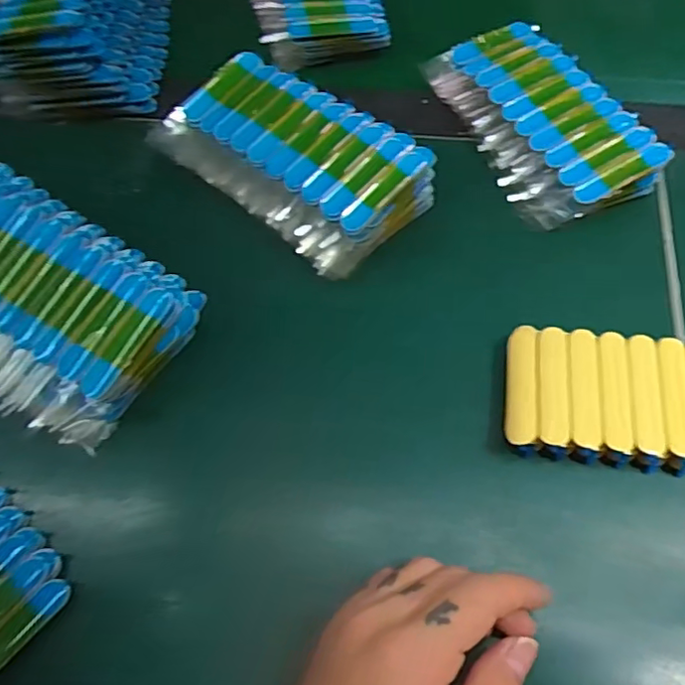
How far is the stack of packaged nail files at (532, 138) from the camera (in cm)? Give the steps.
Endpoints: (463, 41), (624, 200)
Physical span ≈ 14.6 cm
Apparent span = √((624 − 463)² + (200 − 41)²) = 226 px
Focal length ≈ 600 px
Depth = focal length × physical span ÷ apparent span = 600 × 14.6 ÷ 226 = 38.8 cm
